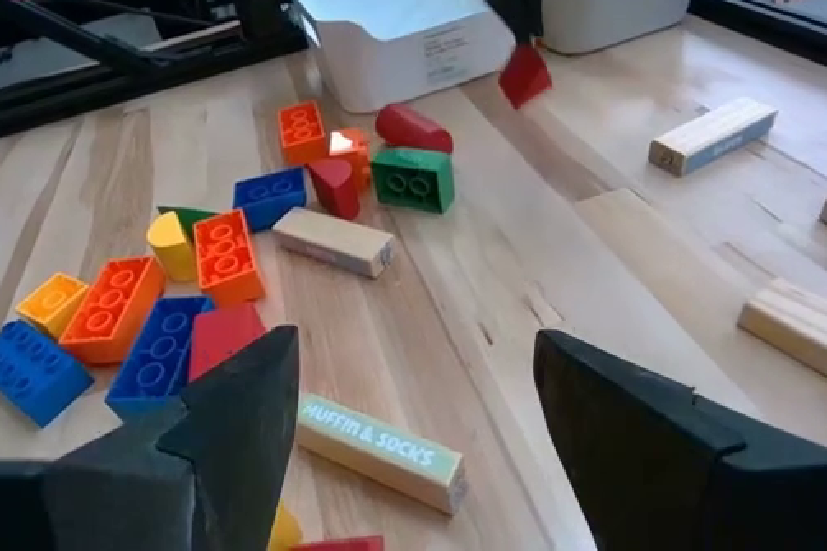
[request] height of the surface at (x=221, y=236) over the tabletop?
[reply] 0.017 metres
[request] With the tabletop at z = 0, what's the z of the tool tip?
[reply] 0.118 metres
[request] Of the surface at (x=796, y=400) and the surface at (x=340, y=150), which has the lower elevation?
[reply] The surface at (x=796, y=400)
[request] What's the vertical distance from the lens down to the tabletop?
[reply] 0.206 metres
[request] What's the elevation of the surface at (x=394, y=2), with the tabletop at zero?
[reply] 0.043 metres
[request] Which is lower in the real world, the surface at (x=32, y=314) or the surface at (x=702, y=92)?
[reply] The surface at (x=702, y=92)
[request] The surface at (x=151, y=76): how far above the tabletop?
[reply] 0.017 metres
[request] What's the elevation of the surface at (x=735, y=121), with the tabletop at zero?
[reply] 0.015 metres
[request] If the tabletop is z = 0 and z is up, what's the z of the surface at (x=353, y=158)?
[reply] 0.026 metres
